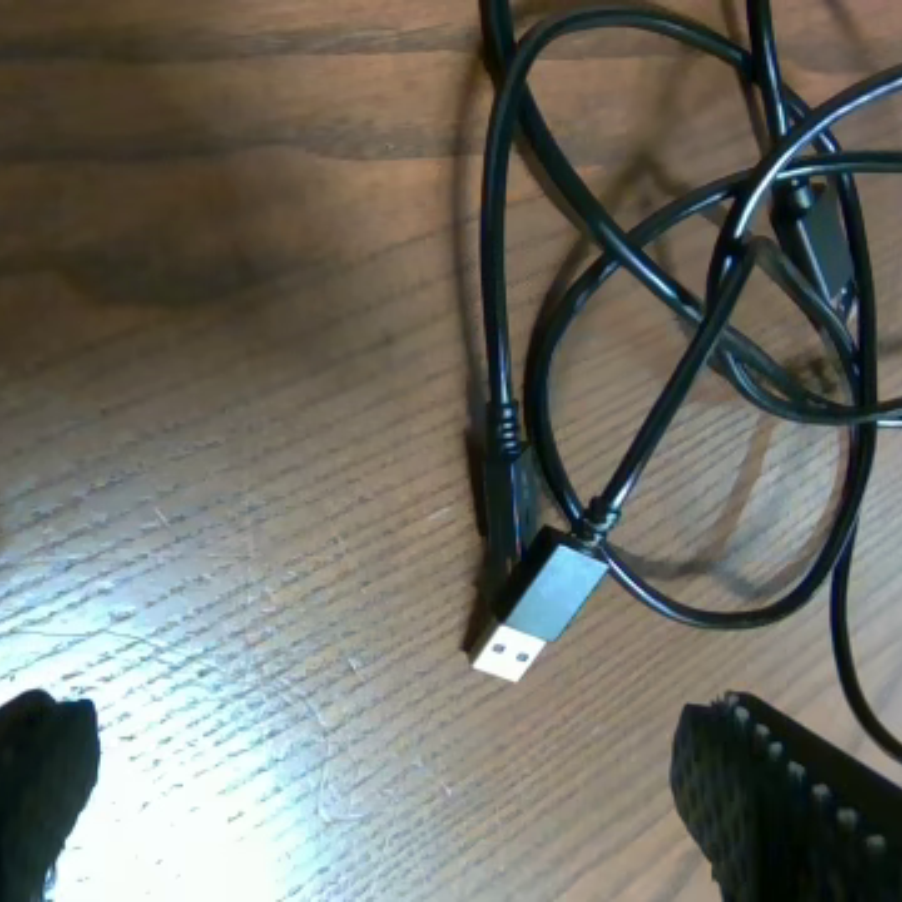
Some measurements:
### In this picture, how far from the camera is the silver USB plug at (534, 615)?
about 17 cm

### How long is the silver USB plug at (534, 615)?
about 3 cm

